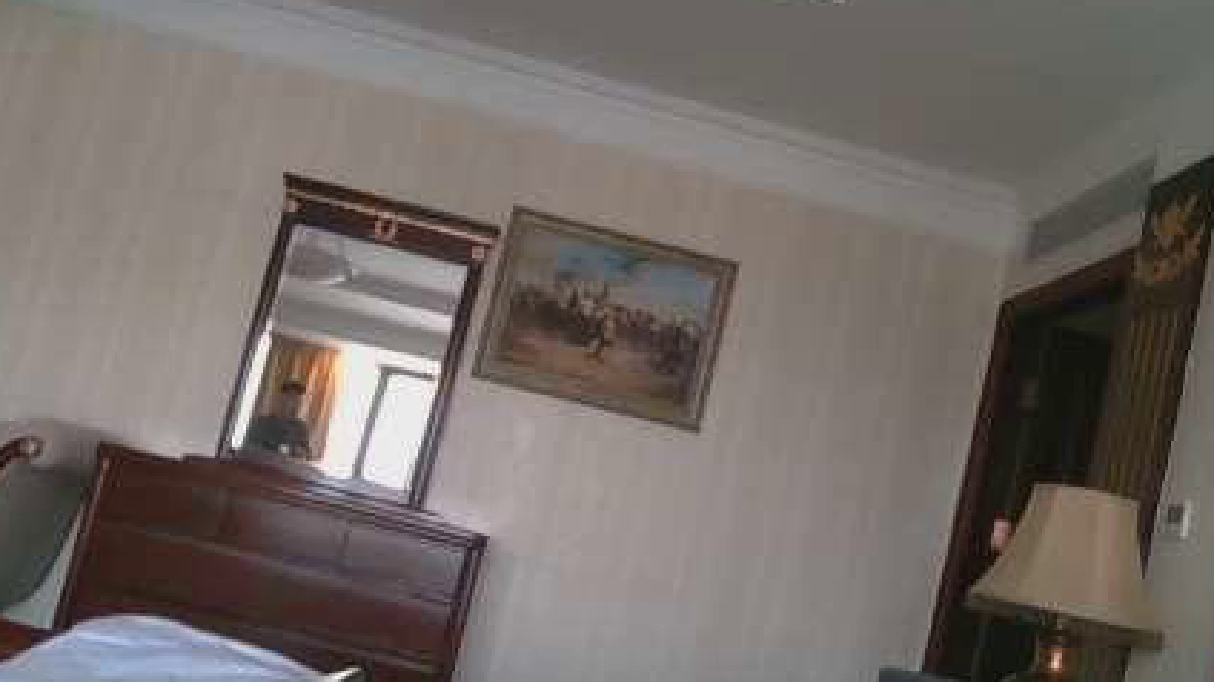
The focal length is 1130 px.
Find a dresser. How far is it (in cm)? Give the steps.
Pixel: (313, 574)
Endpoints: (80, 529), (468, 606)
Span in the image = √((468 − 80)² + (606 − 529)²) = 396 px
Actual span ≈ 109.8 cm
Depth = focal length × actual span ÷ span in the image = 1130 × 109.8 ÷ 396 = 313.3 cm
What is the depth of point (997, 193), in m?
3.81
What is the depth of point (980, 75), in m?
3.10
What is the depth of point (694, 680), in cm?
363.3
